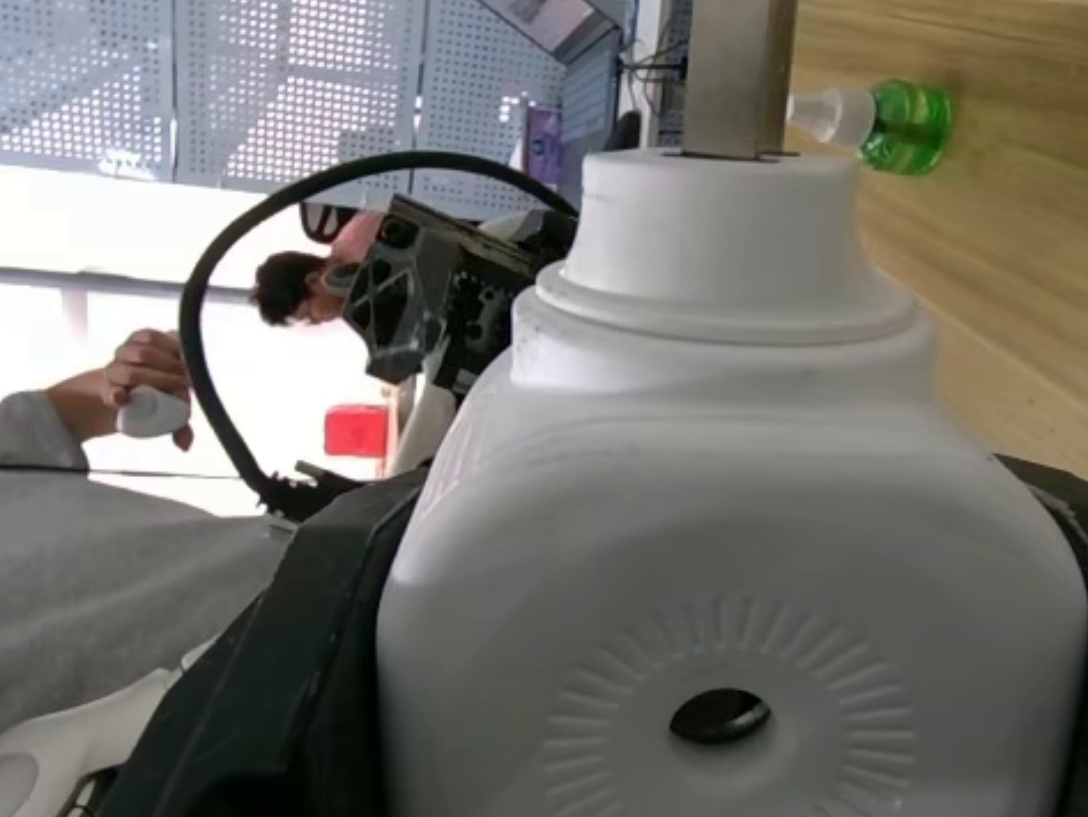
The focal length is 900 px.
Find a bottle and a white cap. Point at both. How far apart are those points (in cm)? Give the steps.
Bottle: at (898, 120), depth: about 43.2 cm
White cap: at (836, 118), depth: about 42.4 cm
Difference in the image plane: about 3.2 cm
Depth difference = 43.2 - 42.4 = 0.8 cm
Distance = sqrt(difference in the image plane^2 + depth difference^2) = sqrt(3.2^2 + 0.8^2) = 3.3 cm
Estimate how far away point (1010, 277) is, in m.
0.382
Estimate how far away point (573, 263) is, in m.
0.075
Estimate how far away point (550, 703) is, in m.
0.067
